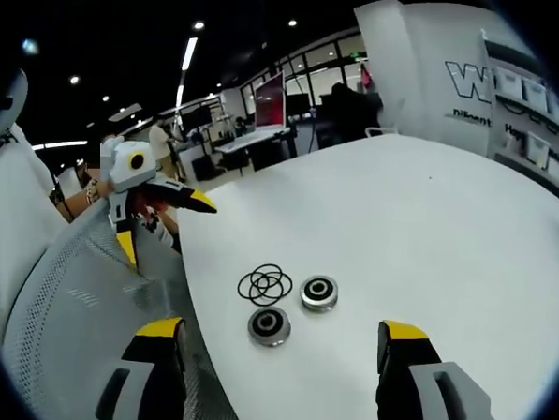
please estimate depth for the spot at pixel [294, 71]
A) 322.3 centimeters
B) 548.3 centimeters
A) 322.3 centimeters

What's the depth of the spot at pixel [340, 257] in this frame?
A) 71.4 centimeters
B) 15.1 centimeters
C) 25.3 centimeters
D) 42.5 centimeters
C) 25.3 centimeters

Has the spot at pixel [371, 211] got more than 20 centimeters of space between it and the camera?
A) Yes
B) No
A) Yes

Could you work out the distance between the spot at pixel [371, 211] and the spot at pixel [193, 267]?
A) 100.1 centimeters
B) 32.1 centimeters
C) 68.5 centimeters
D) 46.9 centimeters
B) 32.1 centimeters

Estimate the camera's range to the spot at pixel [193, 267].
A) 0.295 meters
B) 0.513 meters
A) 0.295 meters

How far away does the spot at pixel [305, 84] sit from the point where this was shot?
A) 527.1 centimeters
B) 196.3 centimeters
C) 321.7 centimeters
C) 321.7 centimeters

